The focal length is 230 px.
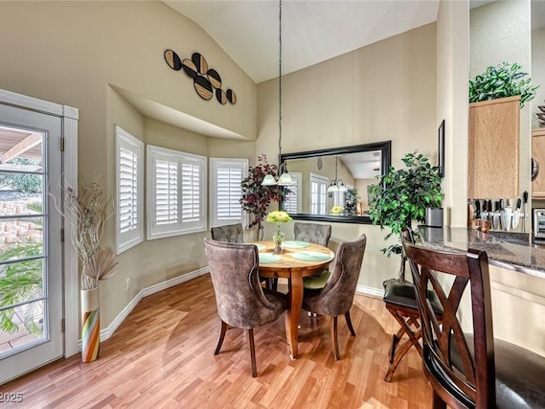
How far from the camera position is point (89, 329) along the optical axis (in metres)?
2.00

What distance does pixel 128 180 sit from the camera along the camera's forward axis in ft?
9.31

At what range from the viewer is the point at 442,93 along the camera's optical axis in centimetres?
243

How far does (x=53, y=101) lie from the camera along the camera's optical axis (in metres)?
1.96

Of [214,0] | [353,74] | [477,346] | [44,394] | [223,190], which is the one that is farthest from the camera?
[223,190]

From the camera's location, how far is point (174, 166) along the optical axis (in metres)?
3.72

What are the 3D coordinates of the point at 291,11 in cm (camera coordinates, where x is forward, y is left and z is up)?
(294, -25, 246)

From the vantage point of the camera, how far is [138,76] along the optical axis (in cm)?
258

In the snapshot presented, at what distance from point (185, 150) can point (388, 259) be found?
3.56 meters

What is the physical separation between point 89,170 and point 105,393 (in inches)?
71.9

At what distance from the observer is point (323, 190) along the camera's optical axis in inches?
150

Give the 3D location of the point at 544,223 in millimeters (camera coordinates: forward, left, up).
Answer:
(2376, -2830, -198)

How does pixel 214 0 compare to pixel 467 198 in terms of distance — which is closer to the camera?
pixel 467 198

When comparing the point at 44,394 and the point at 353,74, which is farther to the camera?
the point at 353,74

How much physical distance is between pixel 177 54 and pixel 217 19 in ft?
2.56

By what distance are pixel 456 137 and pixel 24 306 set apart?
379 cm

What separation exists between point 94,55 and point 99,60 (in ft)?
0.17

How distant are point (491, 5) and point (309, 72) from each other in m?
2.25

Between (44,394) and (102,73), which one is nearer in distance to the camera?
(44,394)

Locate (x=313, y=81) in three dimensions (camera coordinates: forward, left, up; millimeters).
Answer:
(3880, -696, 2060)

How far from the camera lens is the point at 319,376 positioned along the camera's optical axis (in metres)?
1.83

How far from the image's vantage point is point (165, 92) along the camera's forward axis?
285 centimetres

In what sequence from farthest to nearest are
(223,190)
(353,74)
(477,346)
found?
(223,190)
(353,74)
(477,346)
